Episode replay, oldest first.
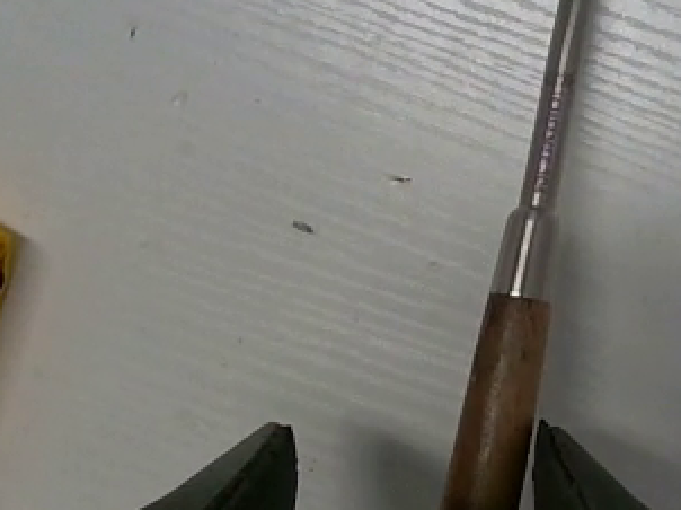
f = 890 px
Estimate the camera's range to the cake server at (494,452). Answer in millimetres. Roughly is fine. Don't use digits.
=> one hundred forty millimetres
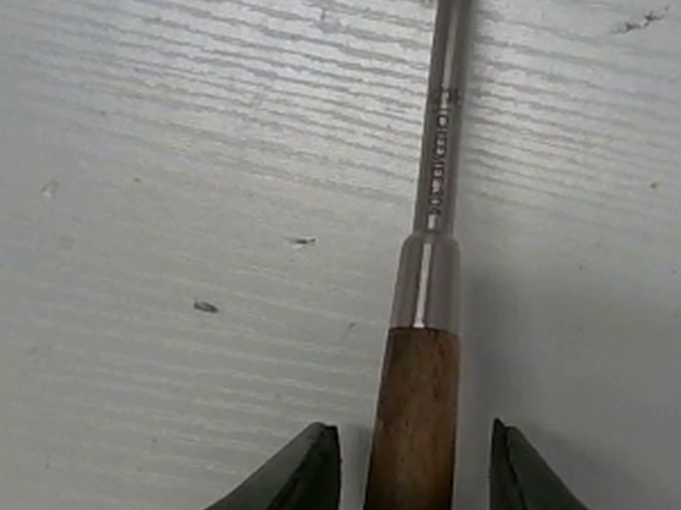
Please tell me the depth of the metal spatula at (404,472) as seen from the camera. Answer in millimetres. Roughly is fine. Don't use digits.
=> one hundred thirty-five millimetres
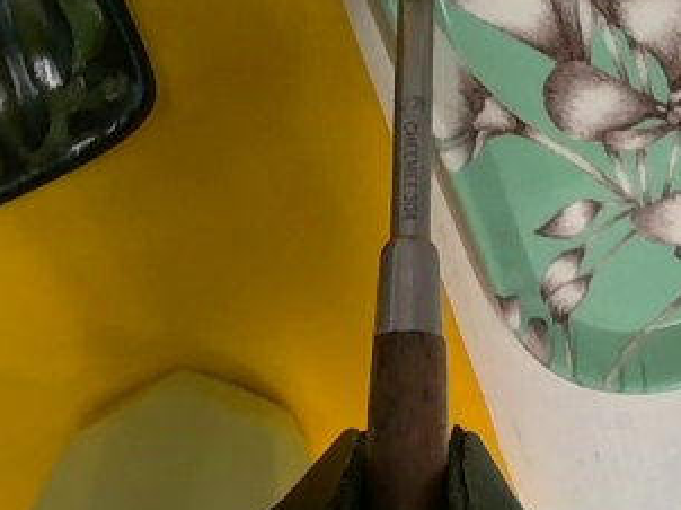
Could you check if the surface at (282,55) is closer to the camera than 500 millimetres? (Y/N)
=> Y
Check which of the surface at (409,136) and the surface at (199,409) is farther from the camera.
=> the surface at (199,409)
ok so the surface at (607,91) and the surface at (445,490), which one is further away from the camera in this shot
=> the surface at (607,91)
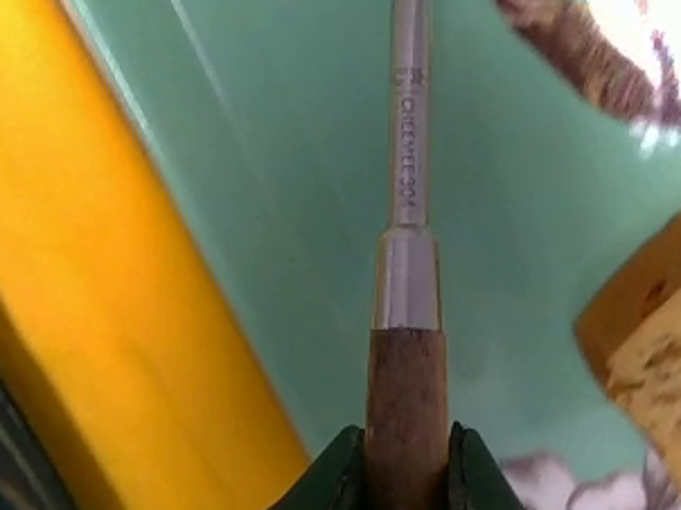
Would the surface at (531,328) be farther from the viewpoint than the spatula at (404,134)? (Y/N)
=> Y
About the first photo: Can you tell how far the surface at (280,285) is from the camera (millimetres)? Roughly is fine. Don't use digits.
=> one hundred eighty-two millimetres
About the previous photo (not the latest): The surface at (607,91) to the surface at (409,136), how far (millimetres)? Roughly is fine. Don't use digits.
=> one hundred one millimetres
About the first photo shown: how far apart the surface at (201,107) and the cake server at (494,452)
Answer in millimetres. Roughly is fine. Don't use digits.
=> ninety-one millimetres
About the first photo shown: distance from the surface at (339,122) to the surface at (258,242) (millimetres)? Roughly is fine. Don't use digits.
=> twenty-nine millimetres
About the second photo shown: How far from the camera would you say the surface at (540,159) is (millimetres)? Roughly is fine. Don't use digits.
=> one hundred fifty-six millimetres
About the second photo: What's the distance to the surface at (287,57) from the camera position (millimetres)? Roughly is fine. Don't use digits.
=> one hundred sixty-three millimetres
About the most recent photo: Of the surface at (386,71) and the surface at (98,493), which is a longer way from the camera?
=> the surface at (98,493)
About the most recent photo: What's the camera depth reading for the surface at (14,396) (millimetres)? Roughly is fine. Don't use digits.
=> one hundred ninety-five millimetres
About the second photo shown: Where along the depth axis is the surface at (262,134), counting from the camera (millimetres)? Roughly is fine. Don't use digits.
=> one hundred sixty-four millimetres
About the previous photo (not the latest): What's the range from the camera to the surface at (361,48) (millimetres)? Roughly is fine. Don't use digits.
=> two hundred thirteen millimetres
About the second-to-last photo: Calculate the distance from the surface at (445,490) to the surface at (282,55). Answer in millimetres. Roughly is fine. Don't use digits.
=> one hundred twenty-five millimetres
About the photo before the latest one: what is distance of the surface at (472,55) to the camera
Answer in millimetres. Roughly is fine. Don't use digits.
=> two hundred fifteen millimetres
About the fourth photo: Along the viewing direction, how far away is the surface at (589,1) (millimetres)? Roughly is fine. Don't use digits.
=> one hundred sixty millimetres
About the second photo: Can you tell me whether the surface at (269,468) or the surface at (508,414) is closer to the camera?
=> the surface at (269,468)
